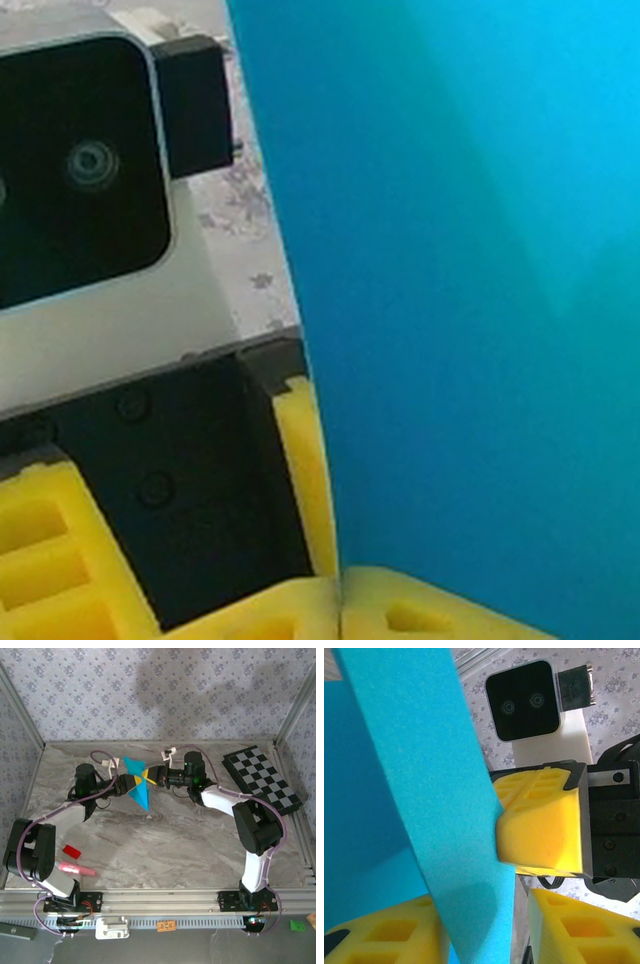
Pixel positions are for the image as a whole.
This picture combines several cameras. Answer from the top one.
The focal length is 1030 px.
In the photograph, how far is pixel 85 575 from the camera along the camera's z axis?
0.13m

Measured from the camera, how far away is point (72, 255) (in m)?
0.17

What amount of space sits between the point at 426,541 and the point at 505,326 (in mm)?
24

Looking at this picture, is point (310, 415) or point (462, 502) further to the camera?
point (310, 415)

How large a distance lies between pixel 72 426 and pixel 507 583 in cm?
8.7

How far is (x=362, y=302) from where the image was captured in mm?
100

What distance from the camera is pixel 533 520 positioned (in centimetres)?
10.4

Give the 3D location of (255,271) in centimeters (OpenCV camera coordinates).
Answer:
(-4.1, -3.2, 65.8)

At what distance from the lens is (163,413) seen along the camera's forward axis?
17.4cm

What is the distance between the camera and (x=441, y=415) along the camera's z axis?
10.2 cm

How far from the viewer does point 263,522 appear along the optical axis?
0.587ft

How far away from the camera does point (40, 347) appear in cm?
17.5

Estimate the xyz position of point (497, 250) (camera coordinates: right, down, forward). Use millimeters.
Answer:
(17, -7, 96)

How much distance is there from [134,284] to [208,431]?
28 mm

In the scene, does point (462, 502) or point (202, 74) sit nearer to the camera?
point (462, 502)

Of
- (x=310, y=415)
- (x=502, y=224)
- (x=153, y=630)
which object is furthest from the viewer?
(x=310, y=415)
